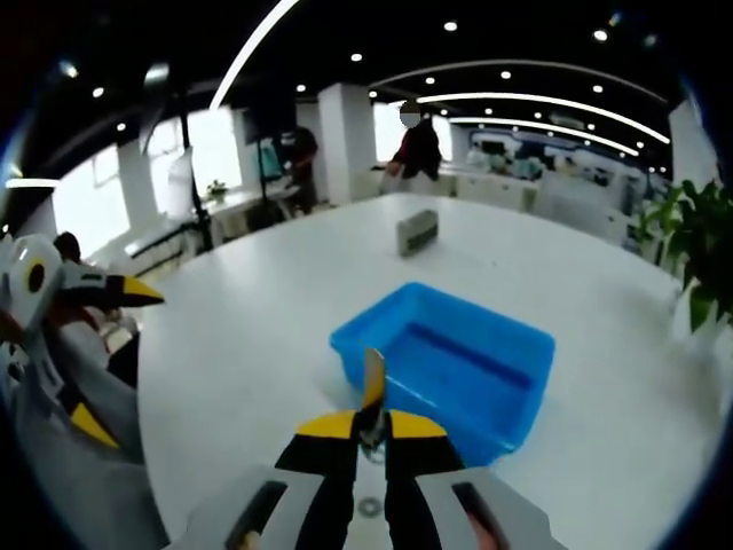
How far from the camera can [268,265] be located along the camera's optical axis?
0.484m

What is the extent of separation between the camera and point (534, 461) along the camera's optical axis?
0.124 m

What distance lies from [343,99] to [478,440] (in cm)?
426.0

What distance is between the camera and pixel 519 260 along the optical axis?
42.8 cm

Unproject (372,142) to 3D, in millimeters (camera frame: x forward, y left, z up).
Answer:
(3682, -45, 2587)

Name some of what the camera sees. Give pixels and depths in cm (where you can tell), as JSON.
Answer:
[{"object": "tweezers", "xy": [372, 384]}, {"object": "washer", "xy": [369, 504]}, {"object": "container", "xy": [458, 356], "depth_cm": 23.6}]

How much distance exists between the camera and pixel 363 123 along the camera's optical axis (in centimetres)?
339.8

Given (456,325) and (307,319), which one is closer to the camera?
(456,325)

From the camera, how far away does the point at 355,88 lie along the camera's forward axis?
2.992m

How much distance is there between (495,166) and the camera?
4134mm

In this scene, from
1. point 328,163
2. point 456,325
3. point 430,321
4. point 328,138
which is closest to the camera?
point 456,325

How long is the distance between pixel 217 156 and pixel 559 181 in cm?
469.0

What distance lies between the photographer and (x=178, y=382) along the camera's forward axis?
0.211 metres

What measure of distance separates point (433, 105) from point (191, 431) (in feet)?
19.897

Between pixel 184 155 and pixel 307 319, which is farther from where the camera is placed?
pixel 184 155

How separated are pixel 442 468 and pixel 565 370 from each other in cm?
23.9

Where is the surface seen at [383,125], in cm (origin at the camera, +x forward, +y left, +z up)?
(424.1, -27.1, 346.7)

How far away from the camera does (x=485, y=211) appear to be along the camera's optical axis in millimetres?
797
